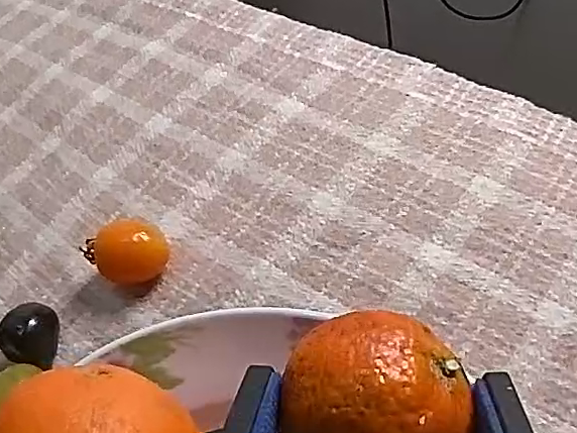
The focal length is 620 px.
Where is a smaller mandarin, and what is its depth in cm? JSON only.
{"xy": [377, 406], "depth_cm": 10.4}
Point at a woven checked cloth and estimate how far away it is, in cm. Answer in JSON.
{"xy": [468, 157], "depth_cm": 25.7}
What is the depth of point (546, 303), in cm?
21.5
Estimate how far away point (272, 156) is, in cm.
26.5
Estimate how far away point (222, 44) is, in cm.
31.4
